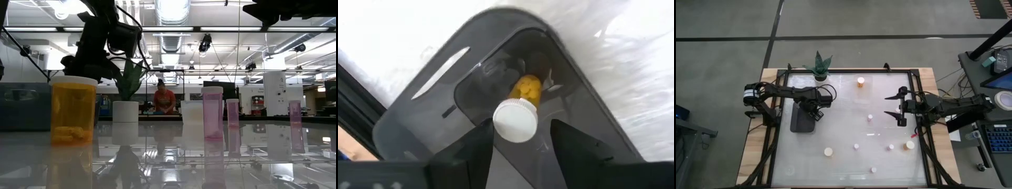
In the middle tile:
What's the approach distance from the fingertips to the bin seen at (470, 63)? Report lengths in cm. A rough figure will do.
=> 7 cm
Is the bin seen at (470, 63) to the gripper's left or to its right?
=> left
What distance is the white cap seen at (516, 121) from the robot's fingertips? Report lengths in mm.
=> 10 mm
